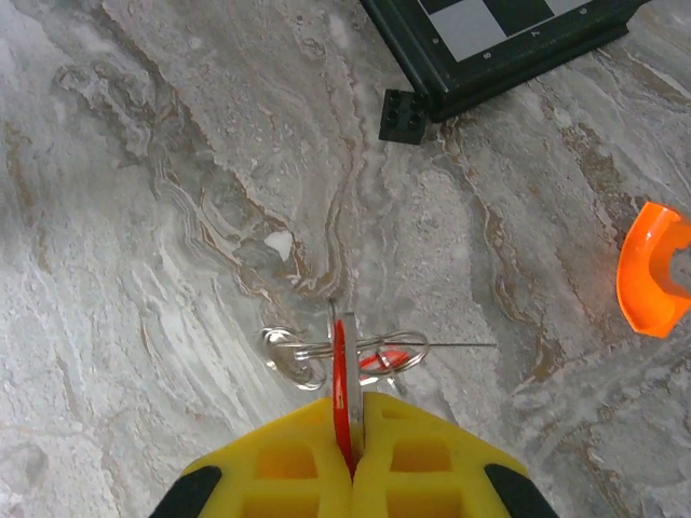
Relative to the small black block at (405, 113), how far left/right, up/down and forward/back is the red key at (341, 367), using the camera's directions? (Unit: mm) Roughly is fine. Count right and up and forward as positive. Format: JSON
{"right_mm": -43, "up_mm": -122, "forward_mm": -233}
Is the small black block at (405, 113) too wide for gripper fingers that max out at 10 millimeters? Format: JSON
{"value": true}
